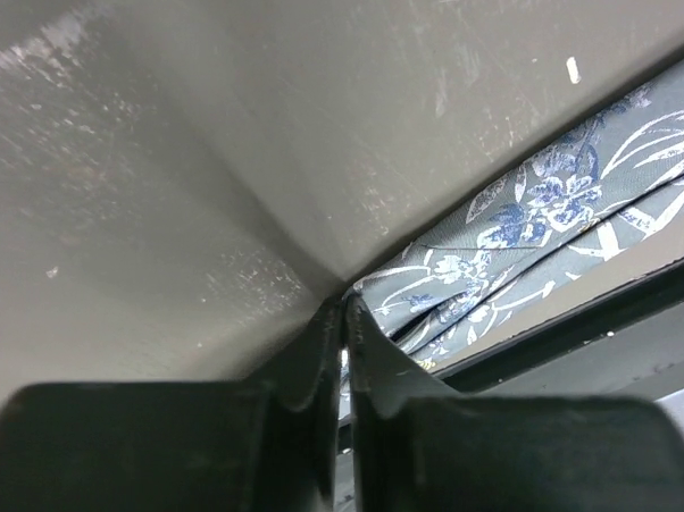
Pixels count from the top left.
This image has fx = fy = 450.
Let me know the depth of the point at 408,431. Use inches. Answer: About 1.3 inches.
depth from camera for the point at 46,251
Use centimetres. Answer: About 10.9 centimetres.
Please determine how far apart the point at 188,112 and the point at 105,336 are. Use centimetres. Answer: About 8.0 centimetres.
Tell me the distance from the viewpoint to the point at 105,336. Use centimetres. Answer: About 13.6 centimetres.
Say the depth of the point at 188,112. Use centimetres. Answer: About 9.3 centimetres.
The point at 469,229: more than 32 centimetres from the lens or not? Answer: No.
